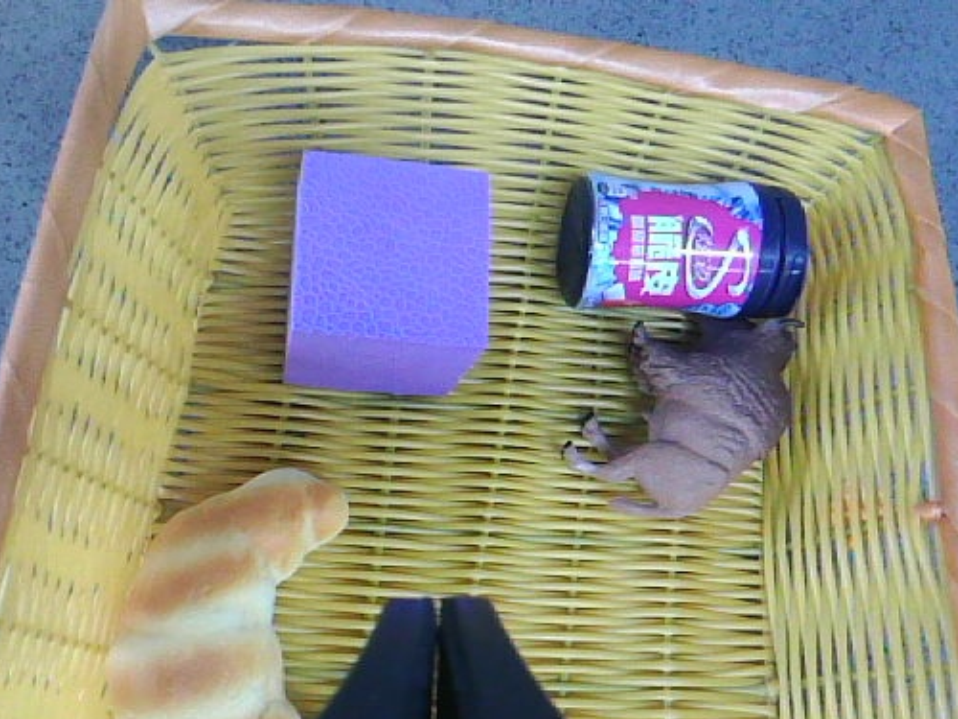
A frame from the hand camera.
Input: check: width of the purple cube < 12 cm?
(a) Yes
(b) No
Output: (a)
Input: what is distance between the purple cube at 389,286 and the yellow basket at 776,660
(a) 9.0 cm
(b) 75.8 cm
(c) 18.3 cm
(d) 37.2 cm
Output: (c)
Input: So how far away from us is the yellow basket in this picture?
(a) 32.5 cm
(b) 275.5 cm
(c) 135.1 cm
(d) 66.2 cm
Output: (a)
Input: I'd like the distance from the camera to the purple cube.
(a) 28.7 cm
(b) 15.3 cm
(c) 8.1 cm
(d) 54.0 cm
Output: (a)
